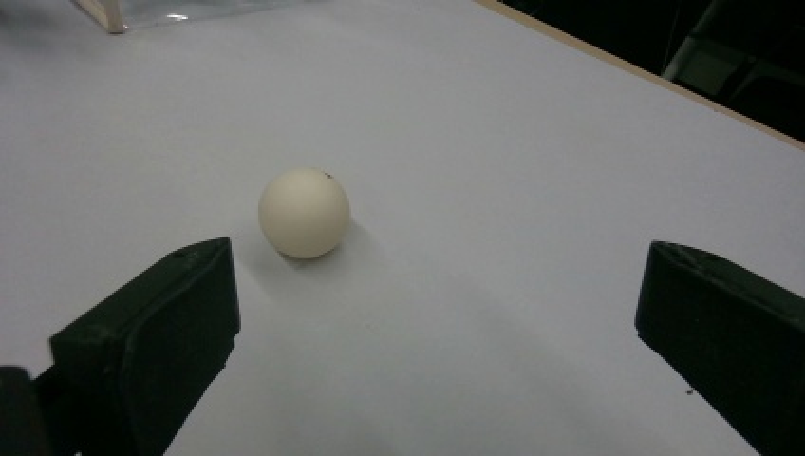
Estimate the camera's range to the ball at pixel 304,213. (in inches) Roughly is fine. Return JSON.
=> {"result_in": 7}
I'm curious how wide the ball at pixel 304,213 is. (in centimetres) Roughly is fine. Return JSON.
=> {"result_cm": 4}
